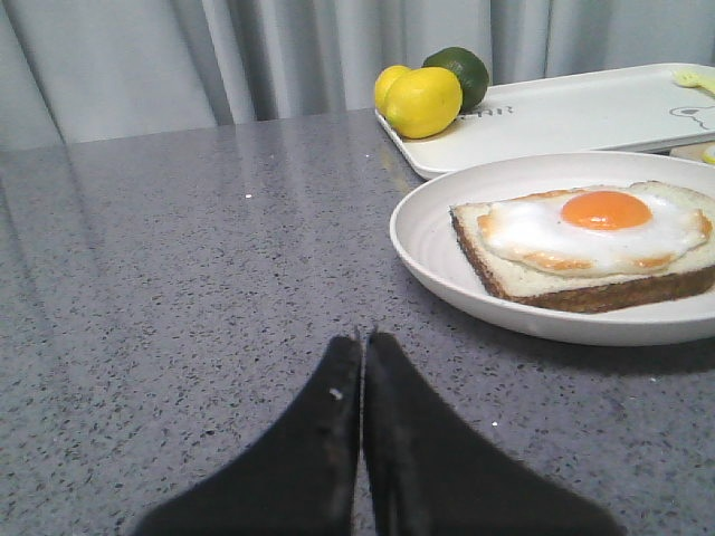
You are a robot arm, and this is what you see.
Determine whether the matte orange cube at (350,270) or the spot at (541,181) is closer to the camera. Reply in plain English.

I don't see a matte orange cube.

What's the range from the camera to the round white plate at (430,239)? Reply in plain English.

The camera sees the round white plate at (430,239) at a depth of 31.6 centimeters.

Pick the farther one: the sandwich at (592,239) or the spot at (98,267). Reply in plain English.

Looking at the sandwich at (592,239) and the spot at (98,267), the one further back is the spot at (98,267).

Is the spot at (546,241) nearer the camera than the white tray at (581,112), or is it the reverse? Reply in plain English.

Between the spot at (546,241) and the white tray at (581,112), the one closer to the camera is the spot at (546,241).

